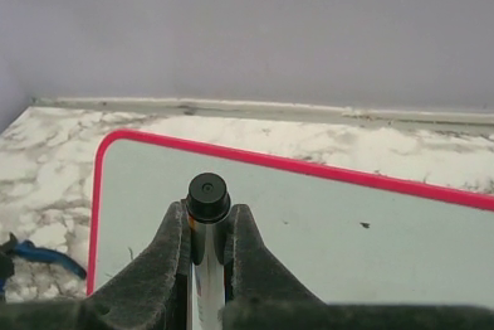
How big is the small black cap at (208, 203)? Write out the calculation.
Physical span ≈ 1.2 cm
Endpoints: (208, 173), (208, 222)
Span in pixels = 222 - 173 = 49 px
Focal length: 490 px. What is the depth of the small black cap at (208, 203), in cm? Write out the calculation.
Depth = focal length · physical span / span in pixels = 490 · 1.2 / 49 = 12.0 cm
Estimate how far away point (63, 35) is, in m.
0.806
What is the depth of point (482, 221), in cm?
20.6
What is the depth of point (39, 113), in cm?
87.5
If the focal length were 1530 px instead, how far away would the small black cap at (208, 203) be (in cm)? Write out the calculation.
Depth = focal length · physical span / span in pixels = 1530 · 1.2 / 49 = 37.5 cm
